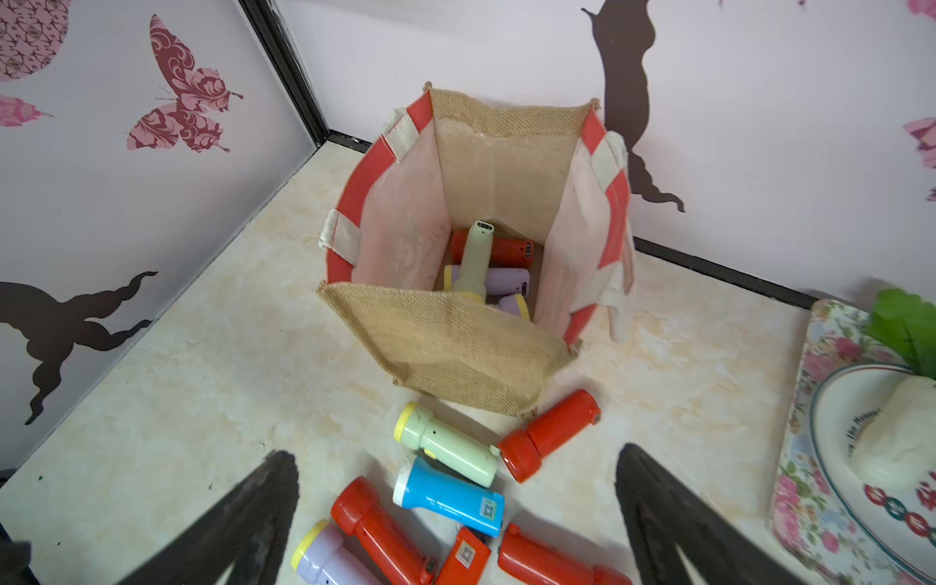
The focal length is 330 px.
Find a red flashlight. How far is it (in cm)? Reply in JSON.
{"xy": [359, 513], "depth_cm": 34.2}
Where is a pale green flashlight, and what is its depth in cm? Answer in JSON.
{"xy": [424, 433], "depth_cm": 37.3}
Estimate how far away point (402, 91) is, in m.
0.561
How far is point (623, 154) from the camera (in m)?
0.278
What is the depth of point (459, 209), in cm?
47.4
